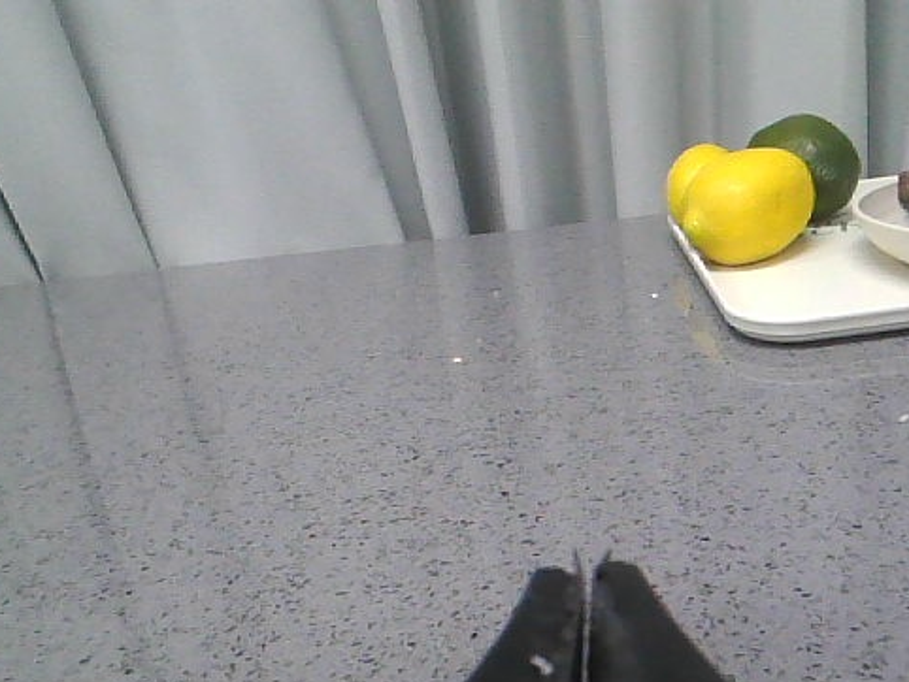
Q1. In the real world, how wide is the lemon at (x=747, y=206)?
A1. 7.4 centimetres.

